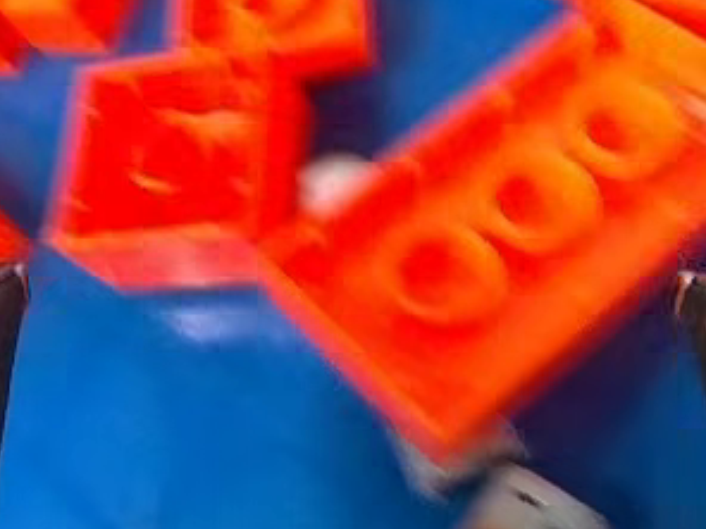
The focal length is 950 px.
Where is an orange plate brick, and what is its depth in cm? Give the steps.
Position in the image: (509, 237)
Edges: (456, 100), (636, 304)
Size in pixels = sqrt((636 - 456)**2 + (304 - 100)**2) = 272 px
Actual size ~ 3.2 cm
Depth = focal length * actual size / size in pixels = 950 * 3.2 / 272 = 11.2 cm
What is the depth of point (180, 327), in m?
0.145
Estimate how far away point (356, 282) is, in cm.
11.5
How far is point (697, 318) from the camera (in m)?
0.096
